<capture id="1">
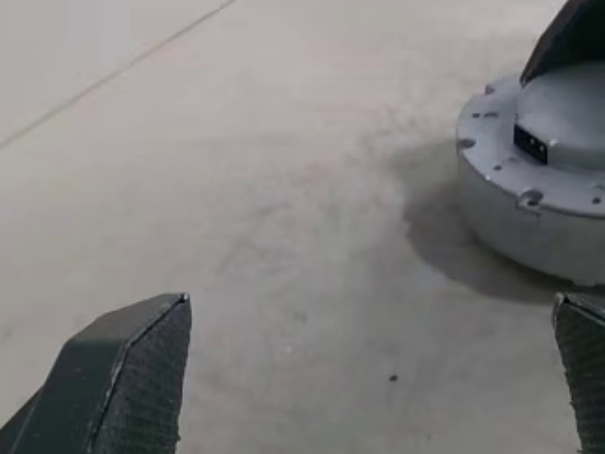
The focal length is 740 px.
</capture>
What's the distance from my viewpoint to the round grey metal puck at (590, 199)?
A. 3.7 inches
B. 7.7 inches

B. 7.7 inches

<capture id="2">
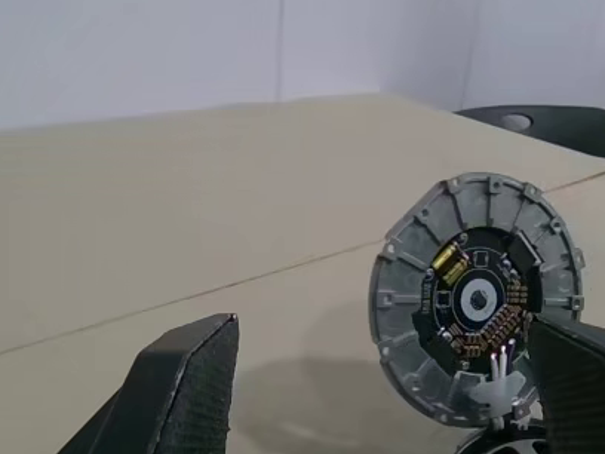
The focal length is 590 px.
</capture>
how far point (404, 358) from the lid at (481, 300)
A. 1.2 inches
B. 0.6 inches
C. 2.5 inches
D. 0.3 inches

A. 1.2 inches

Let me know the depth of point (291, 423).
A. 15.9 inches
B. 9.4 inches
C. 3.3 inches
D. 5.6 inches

B. 9.4 inches

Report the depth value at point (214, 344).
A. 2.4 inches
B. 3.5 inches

B. 3.5 inches

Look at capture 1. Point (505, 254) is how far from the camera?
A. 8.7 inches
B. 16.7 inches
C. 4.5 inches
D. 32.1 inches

A. 8.7 inches

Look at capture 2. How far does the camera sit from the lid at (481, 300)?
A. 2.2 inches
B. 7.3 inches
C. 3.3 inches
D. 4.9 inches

B. 7.3 inches

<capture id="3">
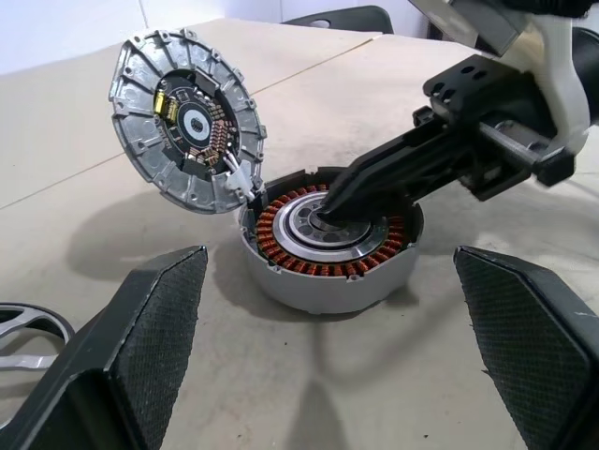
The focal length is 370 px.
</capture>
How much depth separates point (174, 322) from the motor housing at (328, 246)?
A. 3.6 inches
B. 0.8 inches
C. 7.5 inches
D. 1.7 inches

A. 3.6 inches

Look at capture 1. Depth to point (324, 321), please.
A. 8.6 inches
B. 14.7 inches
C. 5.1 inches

A. 8.6 inches

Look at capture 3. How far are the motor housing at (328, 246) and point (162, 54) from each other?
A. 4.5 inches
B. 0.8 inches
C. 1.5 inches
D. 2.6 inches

A. 4.5 inches

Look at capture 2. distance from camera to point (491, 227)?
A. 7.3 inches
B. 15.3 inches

A. 7.3 inches

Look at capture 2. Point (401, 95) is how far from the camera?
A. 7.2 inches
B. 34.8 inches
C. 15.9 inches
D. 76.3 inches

B. 34.8 inches

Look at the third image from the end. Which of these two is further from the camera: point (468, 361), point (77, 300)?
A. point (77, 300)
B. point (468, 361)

A. point (77, 300)

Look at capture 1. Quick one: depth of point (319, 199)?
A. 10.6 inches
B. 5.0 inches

A. 10.6 inches

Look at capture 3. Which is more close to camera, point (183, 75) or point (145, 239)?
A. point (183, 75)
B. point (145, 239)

A. point (183, 75)

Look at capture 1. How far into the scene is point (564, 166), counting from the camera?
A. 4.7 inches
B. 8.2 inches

B. 8.2 inches

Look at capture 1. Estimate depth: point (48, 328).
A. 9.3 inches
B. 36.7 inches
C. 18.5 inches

A. 9.3 inches

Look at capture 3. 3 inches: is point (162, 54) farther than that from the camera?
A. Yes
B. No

A. Yes

